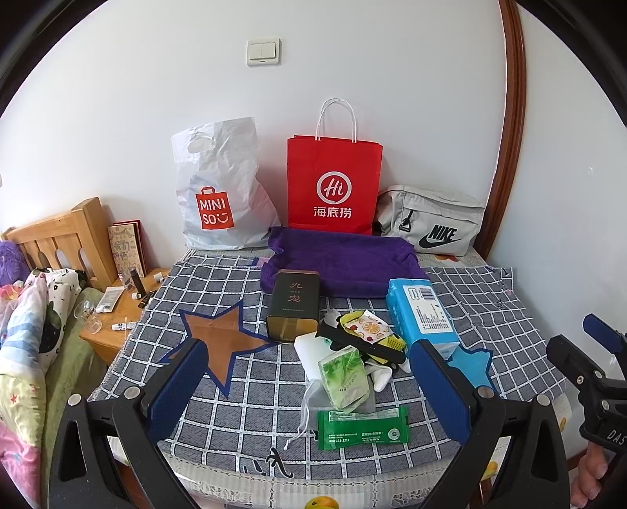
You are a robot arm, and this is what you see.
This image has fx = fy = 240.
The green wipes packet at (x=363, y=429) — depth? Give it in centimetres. 26.2 cm
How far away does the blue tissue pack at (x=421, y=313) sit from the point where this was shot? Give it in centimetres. 36.5 cm
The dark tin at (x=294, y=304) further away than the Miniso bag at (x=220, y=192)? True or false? false
